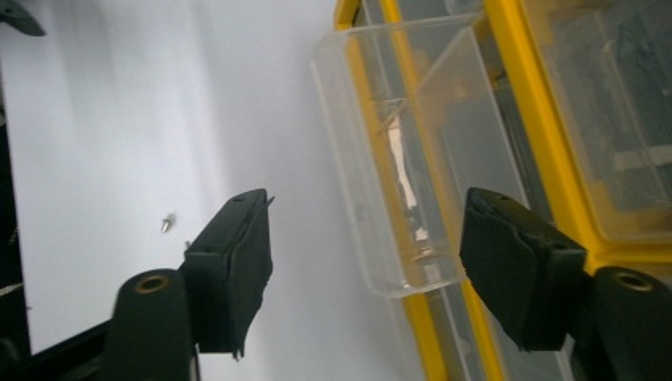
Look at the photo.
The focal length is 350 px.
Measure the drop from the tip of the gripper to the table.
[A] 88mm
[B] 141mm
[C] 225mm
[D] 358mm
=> C
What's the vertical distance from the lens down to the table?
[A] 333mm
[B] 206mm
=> A
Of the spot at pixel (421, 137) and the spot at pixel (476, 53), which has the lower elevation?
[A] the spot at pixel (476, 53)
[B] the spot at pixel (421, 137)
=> B
